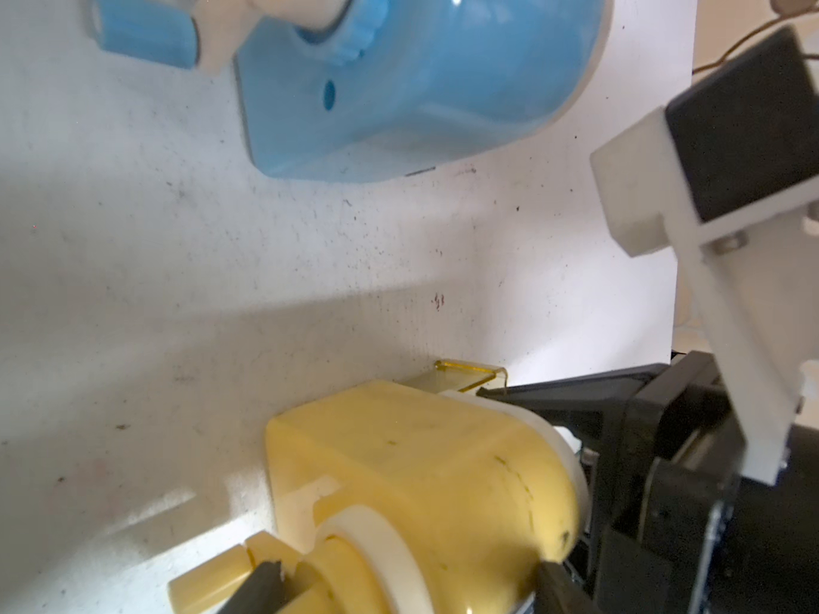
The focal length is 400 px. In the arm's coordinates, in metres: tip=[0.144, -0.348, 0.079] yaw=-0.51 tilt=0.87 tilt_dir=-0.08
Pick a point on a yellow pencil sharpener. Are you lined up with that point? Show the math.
Yellow pencil sharpener: pixel (432, 470)
Where the gripper would land if lowered straight down: (409, 583)
Error right in the picture ≈ 0.007 m
Error up in the picture ≈ 0.024 m
Picture right, in the arm's axes = (cos(yaw), sin(yaw)) = (cos(-0.51), sin(-0.51)) = (0.873, -0.488)
Picture up, in the arm's axes = (-sin(yaw), cos(yaw)) = (0.488, 0.873)
Move = error right · picture right + error up · picture up = 0.007 · (0.873, -0.488) + 0.024 · (0.488, 0.873) = (0.018, 0.018) m
Goal = tip + move = (0.144, -0.348) + (0.018, 0.018) = (0.162, -0.330) m
Length of the move = √(0.018² + 0.018²) = 0.025 m
Lined up (within 0.02 m)? 0.025 ≥ 0.02, so no
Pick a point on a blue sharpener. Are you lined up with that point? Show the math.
Blue sharpener: pixel (415, 86)
Where the gripper would land if lowered straight down: (409, 583)
Error right in the picture ≈ -0.005 m
Error up in the picture ≈ 0.098 m
Picture right, in the arm's axes = (cos(yaw), sin(yaw)) = (cos(-0.51), sin(-0.51)) = (0.873, -0.488)
Picture up, in the arm's axes = (-sin(yaw), cos(yaw)) = (0.488, 0.873)
Move = error right · picture right + error up · picture up = -0.005 · (0.873, -0.488) + 0.098 · (0.488, 0.873) = (0.043, 0.088) m
Goal = tip + move = (0.144, -0.348) + (0.043, 0.088) = (0.187, -0.260) m
Length of the move = √(0.043² + 0.088²) = 0.098 m
Lined up (within 0.02 m)? 0.098 ≥ 0.02, so no
